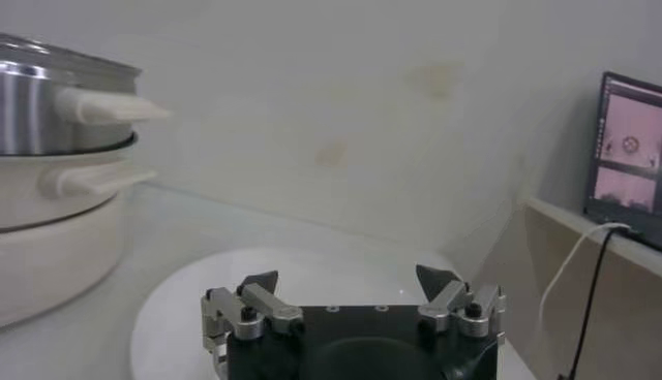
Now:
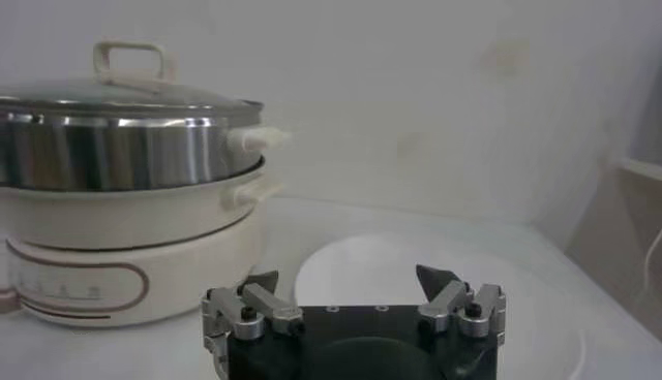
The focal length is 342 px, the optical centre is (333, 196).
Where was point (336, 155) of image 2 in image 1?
[249, 154]
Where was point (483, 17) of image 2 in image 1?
[420, 33]
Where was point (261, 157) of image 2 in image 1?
[132, 135]
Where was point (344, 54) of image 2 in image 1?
[272, 44]
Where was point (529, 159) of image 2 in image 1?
[447, 186]
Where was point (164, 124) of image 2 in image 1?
out of view
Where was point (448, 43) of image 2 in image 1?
[382, 54]
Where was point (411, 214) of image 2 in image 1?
[323, 229]
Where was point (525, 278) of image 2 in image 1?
hidden
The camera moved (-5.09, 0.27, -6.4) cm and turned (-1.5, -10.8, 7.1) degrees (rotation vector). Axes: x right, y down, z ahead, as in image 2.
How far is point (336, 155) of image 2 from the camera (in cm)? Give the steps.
In image 1: (249, 154)
Lens distortion: small
Without the rotation = (249, 154) rotated by (1.5, 10.8, -7.1) degrees = (310, 153)
Disparity in x = 310 - 336 = -26 px
Pixels from centre = 310 - 333 = -23 px
Depth = (focal length * move right - pixels from centre * move ahead) / disparity = (342 * (-5.09) - (-23) * (-6.4)) / (-26) = (-1740.78 - 147.2) / (-26) = -1887.98 / (-26) = 72.6 cm
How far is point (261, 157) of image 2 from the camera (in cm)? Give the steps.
In image 1: (132, 135)
Lens distortion: small
Without the rotation = (132, 135) rotated by (1.5, 10.8, -7.1) degrees = (204, 151)
Disparity in x = 204 - 261 = -57 px
Pixels from centre = 204 - 333 = -129 px
Depth = (focal length * move right - pixels from centre * move ahead) / disparity = (342 * (-5.09) - (-129) * (-6.4)) / (-57) = (-1740.78 - 825.6) / (-57) = -2566.38 / (-57) = 45.0 cm
